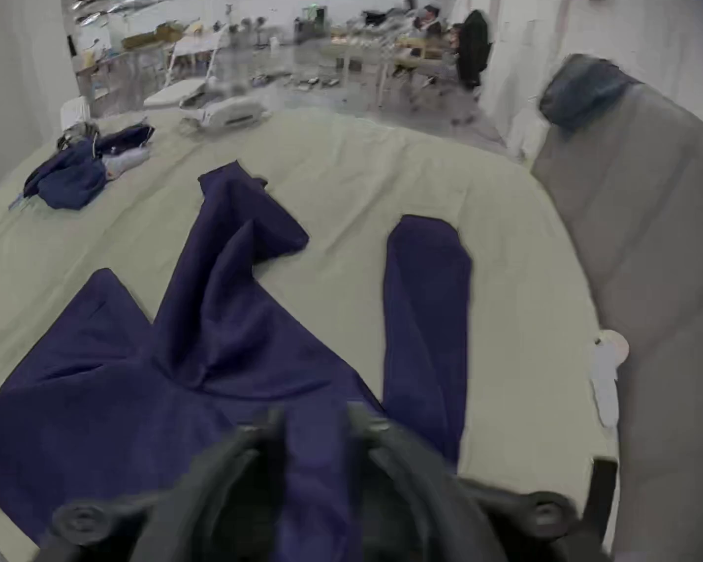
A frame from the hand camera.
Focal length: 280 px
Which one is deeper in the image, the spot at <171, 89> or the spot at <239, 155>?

the spot at <171, 89>

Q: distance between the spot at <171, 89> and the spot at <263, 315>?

1.774 m

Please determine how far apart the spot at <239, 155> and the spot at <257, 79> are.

3.363 m

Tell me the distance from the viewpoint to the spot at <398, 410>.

0.232 m

